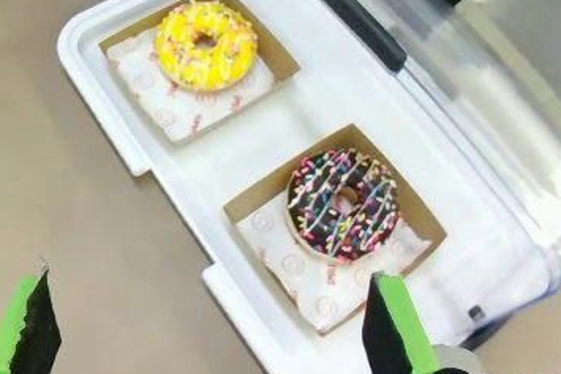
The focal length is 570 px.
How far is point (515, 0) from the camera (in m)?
1.842
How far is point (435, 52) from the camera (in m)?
0.335
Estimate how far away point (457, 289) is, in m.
0.448
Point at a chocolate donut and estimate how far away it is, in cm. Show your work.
Position in the image: (343, 193)
Edges: (335, 148), (351, 261)
Apparent size = sqrt((351 - 335)^2 + (261 - 148)^2) = 114 px
Actual size ≈ 9.3 cm
Distance from the camera = focal length * actual size / apparent size = 570 * 9.3 / 114 = 46.5 cm
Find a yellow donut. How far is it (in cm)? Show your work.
Position in the image: (206, 43)
Edges: (155, 43), (254, 49)
Apparent size = sqrt((254 - 155)^2 + (49 - 43)^2) = 99 px
Actual size ≈ 9.2 cm
Distance from the camera = focal length * actual size / apparent size = 570 * 9.2 / 99 = 53.0 cm
